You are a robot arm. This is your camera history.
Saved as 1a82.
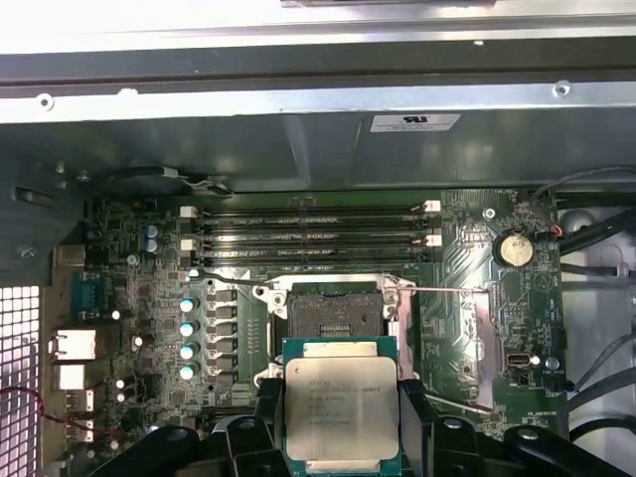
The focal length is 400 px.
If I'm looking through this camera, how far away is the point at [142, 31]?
10.7 cm
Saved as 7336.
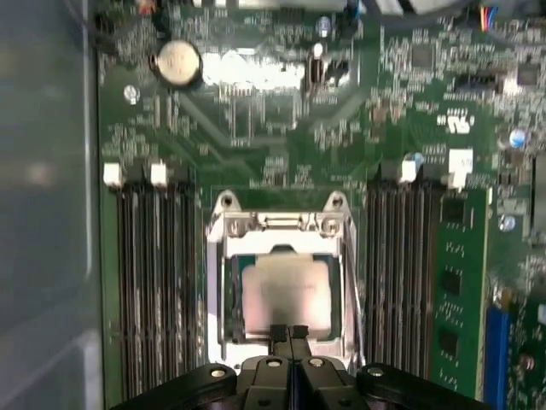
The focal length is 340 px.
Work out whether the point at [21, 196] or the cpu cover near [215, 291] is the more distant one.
the cpu cover near [215, 291]
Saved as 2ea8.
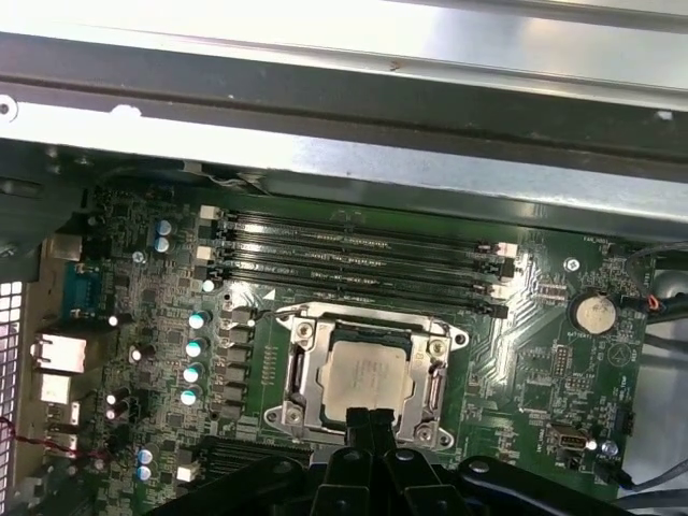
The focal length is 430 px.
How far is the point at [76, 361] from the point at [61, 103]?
16.7 cm
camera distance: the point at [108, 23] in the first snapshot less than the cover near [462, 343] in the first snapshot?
yes
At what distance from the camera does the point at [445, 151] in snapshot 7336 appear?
17.6 cm
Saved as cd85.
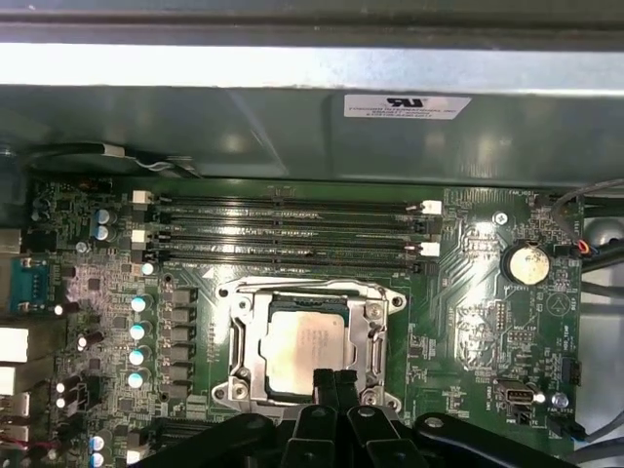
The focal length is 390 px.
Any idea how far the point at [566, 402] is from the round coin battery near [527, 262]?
7.6 cm
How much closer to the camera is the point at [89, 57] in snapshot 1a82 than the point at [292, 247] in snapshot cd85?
10.4 cm
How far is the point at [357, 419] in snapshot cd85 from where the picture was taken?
11.1 cm
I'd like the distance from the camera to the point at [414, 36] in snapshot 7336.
17.2 cm
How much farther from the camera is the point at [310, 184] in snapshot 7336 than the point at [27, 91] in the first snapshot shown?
6.6 cm
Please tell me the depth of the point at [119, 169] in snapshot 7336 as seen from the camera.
14.9 cm
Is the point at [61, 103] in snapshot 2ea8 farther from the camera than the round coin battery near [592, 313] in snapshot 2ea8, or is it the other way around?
the round coin battery near [592, 313] in snapshot 2ea8
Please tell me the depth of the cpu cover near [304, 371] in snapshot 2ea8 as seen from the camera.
22.2 cm
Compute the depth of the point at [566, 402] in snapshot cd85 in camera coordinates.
19.9 cm
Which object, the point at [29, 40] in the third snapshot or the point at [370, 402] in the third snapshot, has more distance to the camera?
the point at [370, 402] in the third snapshot
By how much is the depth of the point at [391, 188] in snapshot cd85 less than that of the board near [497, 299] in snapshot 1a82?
4.1 cm
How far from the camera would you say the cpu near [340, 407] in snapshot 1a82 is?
15.0 cm
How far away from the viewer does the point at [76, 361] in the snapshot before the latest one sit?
20.4 cm
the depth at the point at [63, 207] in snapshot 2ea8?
17.6 cm
